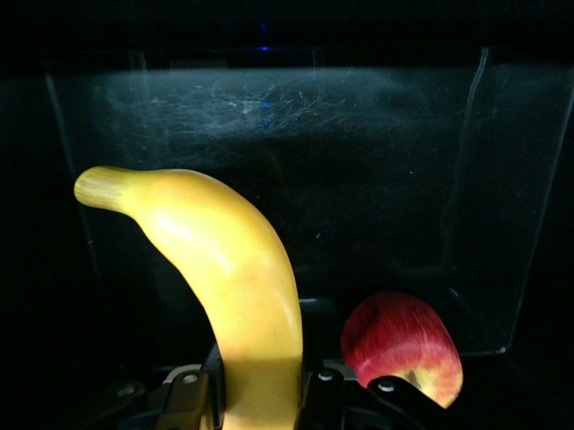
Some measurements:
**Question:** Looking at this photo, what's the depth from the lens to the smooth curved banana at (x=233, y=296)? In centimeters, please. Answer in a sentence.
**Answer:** The estimated depth of the smooth curved banana at (x=233, y=296) from the camera is 11.8 centimeters.

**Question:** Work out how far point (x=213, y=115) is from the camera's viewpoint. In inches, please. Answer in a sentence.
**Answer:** The estimated depth of point (x=213, y=115) from the camera is 7.5 inches.

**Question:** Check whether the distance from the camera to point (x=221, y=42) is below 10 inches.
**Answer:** yes

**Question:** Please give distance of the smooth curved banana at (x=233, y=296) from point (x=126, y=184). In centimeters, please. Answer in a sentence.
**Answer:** Measured point to point, the smooth curved banana at (x=233, y=296) and point (x=126, y=184) are 5.8 centimeters apart.

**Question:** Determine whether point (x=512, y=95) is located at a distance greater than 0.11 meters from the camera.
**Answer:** yes

